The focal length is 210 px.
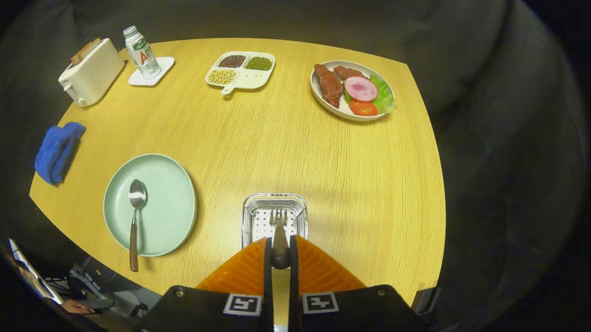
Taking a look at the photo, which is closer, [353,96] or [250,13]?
[353,96]

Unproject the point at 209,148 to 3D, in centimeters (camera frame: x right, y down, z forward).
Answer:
(-16.0, -3.8, 36.8)

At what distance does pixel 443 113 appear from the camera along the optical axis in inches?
23.18

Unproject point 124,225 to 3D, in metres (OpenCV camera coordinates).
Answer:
(-0.300, 0.128, 0.272)

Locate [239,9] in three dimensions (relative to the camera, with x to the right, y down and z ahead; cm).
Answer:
(-15.4, -53.5, 44.5)

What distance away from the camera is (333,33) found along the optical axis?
0.511 metres

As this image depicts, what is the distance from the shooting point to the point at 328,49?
1.823 feet

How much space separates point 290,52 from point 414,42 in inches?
15.62

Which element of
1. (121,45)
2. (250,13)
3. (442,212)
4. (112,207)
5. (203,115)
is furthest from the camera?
(121,45)

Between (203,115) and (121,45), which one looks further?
(121,45)

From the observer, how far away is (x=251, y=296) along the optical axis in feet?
0.225

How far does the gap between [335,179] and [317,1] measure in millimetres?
539

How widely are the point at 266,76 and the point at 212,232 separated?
394 millimetres

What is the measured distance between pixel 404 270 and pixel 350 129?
321mm

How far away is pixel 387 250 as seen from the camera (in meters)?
0.295

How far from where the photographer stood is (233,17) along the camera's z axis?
0.473 meters

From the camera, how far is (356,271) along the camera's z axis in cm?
27.8

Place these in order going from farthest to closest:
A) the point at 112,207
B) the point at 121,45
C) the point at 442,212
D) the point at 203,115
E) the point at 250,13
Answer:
the point at 121,45, the point at 250,13, the point at 203,115, the point at 442,212, the point at 112,207

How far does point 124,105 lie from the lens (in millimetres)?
399

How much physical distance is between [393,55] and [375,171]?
1.584 feet

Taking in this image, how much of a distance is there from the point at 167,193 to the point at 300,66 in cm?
46.9

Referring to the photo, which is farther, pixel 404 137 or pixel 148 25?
pixel 148 25

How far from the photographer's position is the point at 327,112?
16.70 inches
